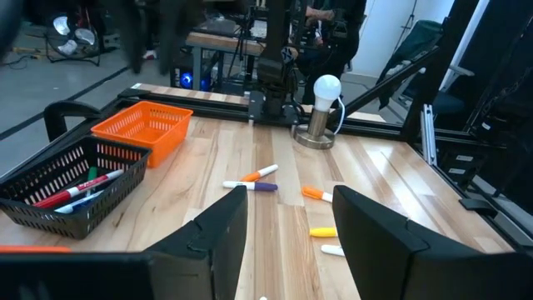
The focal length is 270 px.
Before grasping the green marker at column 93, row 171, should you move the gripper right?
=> no
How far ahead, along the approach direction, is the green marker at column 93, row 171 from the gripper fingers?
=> That'd be 28.2 cm.
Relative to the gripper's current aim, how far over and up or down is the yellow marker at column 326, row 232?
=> Roughly 7.0 cm to the right and 17.6 cm down.
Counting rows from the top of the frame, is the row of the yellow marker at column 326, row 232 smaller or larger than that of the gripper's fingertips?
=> The row number is larger for the yellow marker at column 326, row 232.
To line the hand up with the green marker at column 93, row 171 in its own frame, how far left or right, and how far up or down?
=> The alignment correction needed for the green marker at column 93, row 171 in gripper coordinates is 28.2 cm to the left and 11.3 cm down.
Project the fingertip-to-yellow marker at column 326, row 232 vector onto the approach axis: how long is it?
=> 21.7 cm forward.
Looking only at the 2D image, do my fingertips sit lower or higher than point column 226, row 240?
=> The fingertips are higher in the 2D image.
